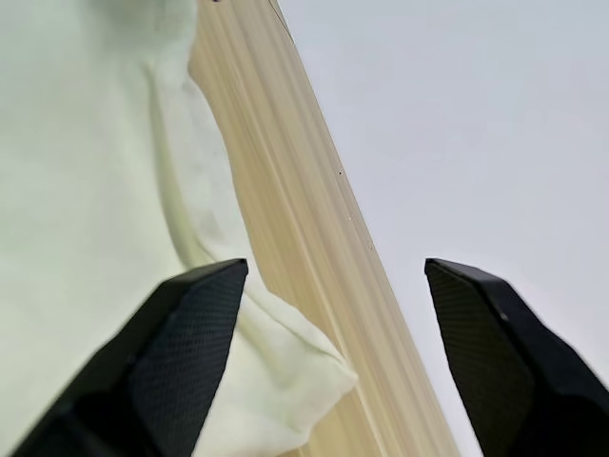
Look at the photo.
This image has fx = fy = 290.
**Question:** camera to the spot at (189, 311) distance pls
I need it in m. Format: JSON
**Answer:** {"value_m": 0.065}

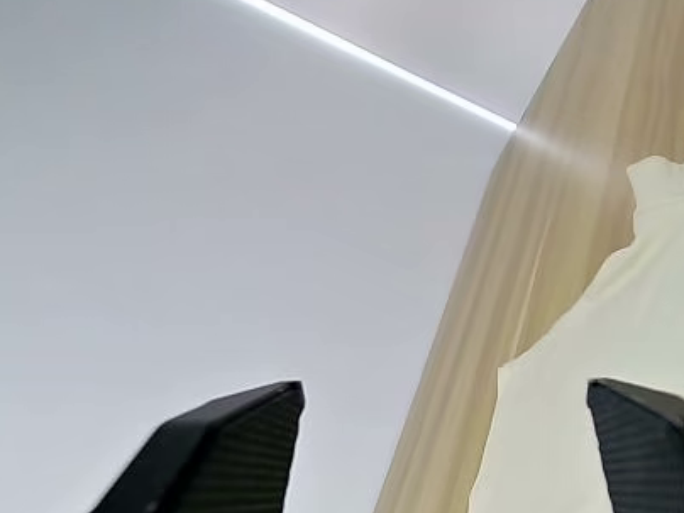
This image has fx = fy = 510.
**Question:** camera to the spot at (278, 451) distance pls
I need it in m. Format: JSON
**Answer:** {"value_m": 0.088}

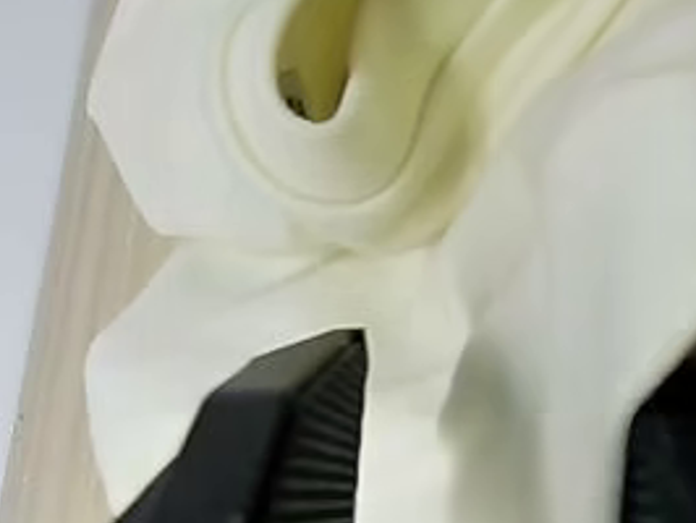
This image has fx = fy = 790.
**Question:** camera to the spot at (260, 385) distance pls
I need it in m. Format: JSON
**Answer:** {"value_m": 0.076}

